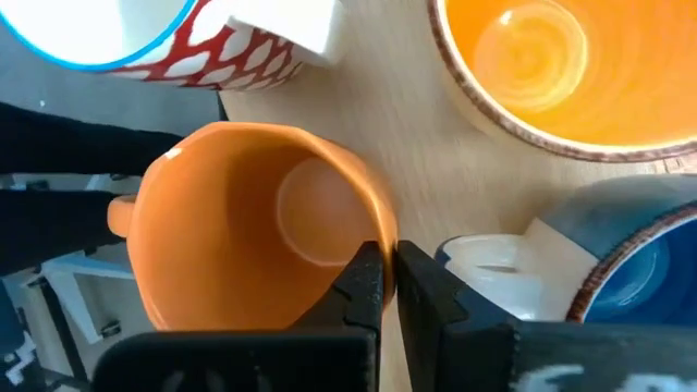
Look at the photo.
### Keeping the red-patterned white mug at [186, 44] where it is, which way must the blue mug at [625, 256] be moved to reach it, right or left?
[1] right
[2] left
2

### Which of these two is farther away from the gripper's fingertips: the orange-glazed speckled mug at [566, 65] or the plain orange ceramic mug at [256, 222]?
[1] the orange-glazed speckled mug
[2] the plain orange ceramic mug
1

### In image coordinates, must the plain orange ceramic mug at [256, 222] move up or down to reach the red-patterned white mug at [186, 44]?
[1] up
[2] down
1

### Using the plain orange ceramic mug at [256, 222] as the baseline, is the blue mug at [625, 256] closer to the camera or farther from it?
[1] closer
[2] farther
1

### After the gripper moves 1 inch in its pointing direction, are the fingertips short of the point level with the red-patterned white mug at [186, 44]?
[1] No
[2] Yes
1

